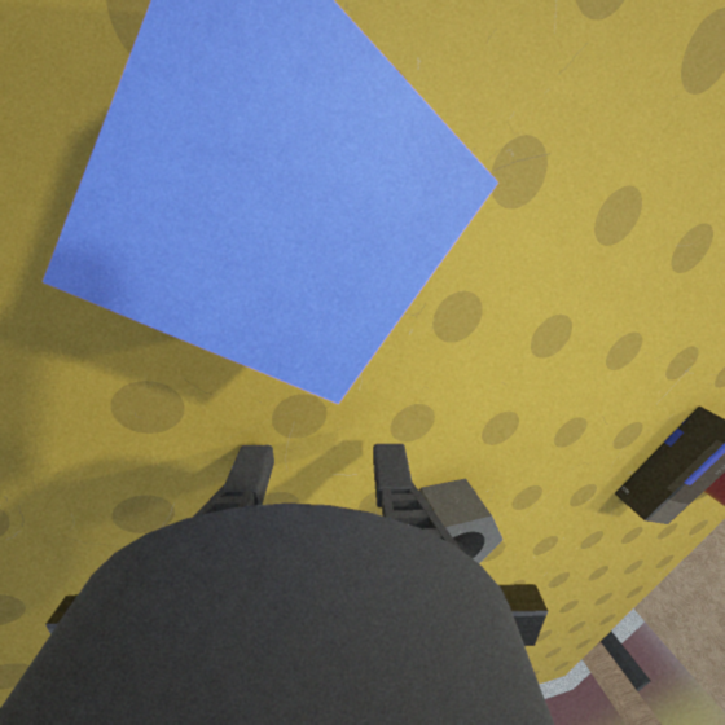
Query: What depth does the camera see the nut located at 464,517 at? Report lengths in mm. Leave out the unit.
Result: 141
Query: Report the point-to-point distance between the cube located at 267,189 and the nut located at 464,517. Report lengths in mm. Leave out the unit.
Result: 138
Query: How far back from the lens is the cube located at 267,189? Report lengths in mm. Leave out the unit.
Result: 44
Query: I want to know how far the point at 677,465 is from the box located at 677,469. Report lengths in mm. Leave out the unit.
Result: 2
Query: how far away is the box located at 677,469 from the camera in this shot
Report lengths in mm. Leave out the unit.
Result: 188
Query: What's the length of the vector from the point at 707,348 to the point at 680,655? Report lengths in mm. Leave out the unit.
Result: 564
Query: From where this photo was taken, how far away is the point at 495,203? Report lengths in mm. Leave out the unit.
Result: 100
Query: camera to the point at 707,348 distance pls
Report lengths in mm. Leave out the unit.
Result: 165
